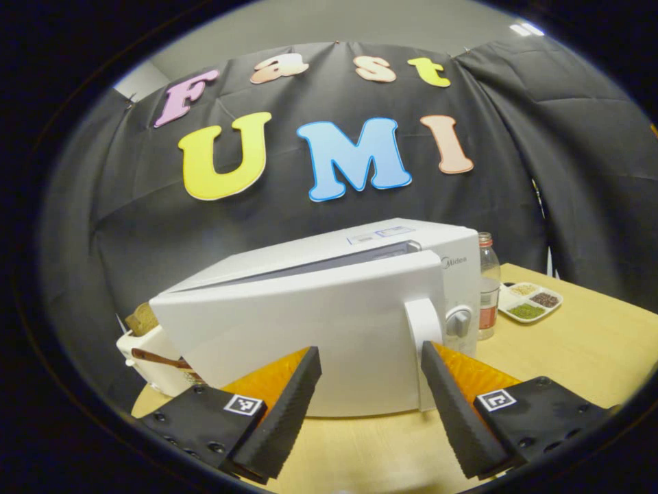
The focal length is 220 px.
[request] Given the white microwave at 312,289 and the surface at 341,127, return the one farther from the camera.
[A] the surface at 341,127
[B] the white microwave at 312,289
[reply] [A] the surface at 341,127
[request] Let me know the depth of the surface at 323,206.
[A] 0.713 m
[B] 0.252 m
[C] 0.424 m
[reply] [A] 0.713 m
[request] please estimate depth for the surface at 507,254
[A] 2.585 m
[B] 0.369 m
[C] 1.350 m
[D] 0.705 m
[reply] [D] 0.705 m
